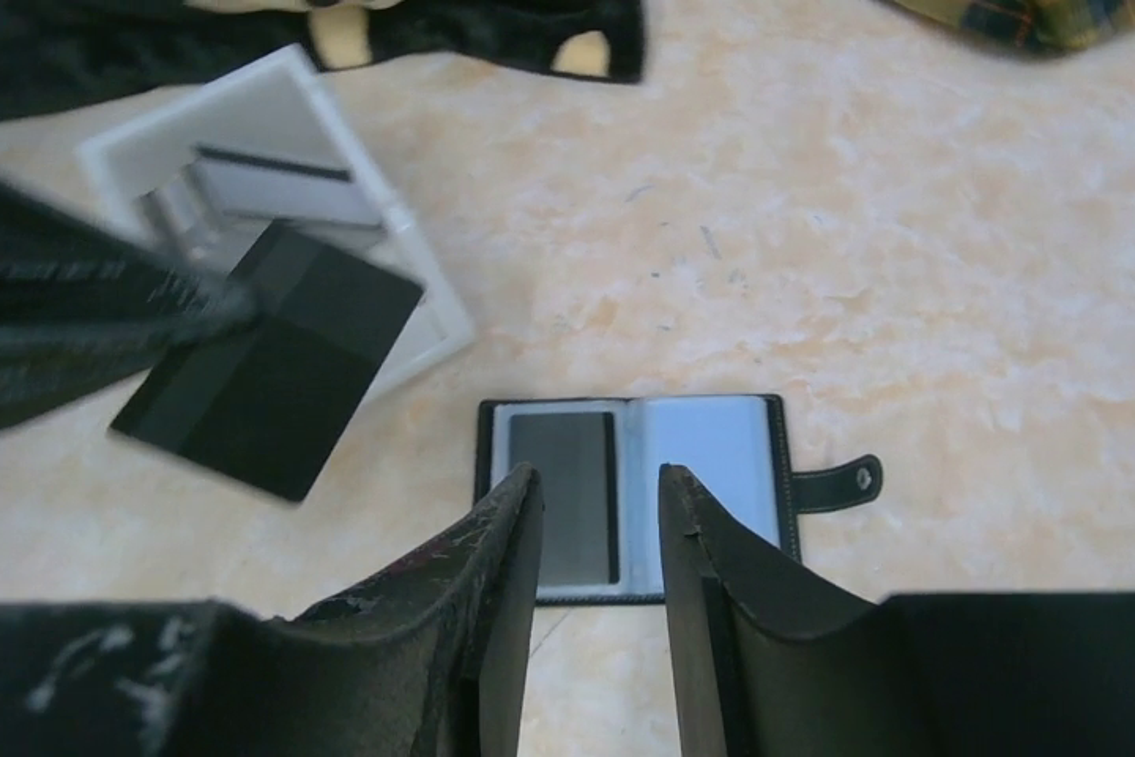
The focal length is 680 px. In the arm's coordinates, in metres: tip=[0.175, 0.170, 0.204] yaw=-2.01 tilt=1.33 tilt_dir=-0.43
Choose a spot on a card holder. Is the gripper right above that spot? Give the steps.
Card holder: at (599, 442)
Spot straight below the gripper: (623, 604)
Offset right in the image ≈ -0.012 m
Offset up in the image ≈ 0.076 m
Image right, in the arm's axes = (cos(yaw), sin(yaw)) = (cos(-2.01), sin(-2.01)) = (-0.425, -0.905)
Image up, in the arm's axes = (-sin(yaw), cos(yaw)) = (0.905, -0.425)
Move = offset right * image right + offset up * image up = -0.012 * (-0.425, -0.905) + 0.076 * (0.905, -0.425) = (0.074, -0.021) m
New position = tip + move = (0.175, 0.170) + (0.074, -0.021) = (0.249, 0.149) m
Distance to move = sqrt(0.074^2 + (-0.021)^2) = 0.077 m
Lined up (within 0.02 m)? 0.077 >= 0.02, so no
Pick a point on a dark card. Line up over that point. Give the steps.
Dark card: at (246, 401)
Spot straight below the gripper: (623, 604)
Offset right in the image ≈ -0.105 m
Offset up in the image ≈ 0.033 m
Image right, in the arm's axes = (cos(yaw), sin(yaw)) = (cos(-2.01), sin(-2.01)) = (-0.425, -0.905)
Image up, in the arm's axes = (-sin(yaw), cos(yaw)) = (0.905, -0.425)
Move = offset right * image right + offset up * image up = -0.105 * (-0.425, -0.905) + 0.033 * (0.905, -0.425) = (0.074, 0.081) m
New position = tip + move = (0.175, 0.170) + (0.074, 0.081) = (0.249, 0.251) m
Distance to move = sqrt(0.074^2 + 0.081^2) = 0.110 m
Lined up already (within 0.02 m)? 0.110 >= 0.02, so no
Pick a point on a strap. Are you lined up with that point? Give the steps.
Strap: at (841, 488)
Spot straight below the gripper: (623, 604)
Offset right in the image ≈ 0.104 m
Offset up in the image ≈ 0.052 m
Image right, in the arm's axes = (cos(yaw), sin(yaw)) = (cos(-2.01), sin(-2.01)) = (-0.425, -0.905)
Image up, in the arm's axes = (-sin(yaw), cos(yaw)) = (0.905, -0.425)
Move = offset right * image right + offset up * image up = 0.104 * (-0.425, -0.905) + 0.052 * (0.905, -0.425) = (0.003, -0.116) m
New position = tip + move = (0.175, 0.170) + (0.003, -0.116) = (0.178, 0.054) m
Distance to move = sqrt(0.003^2 + (-0.116)^2) = 0.116 m
Lined up (within 0.02 m)? 0.116 >= 0.02, so no
